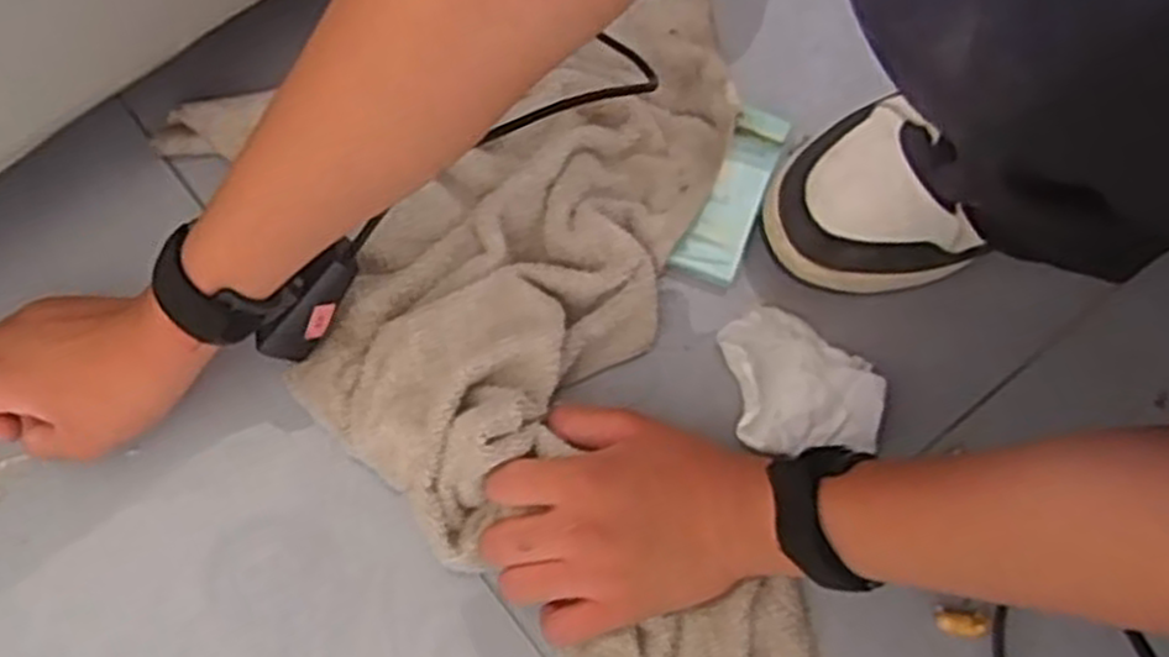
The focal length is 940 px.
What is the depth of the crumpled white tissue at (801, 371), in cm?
51.8
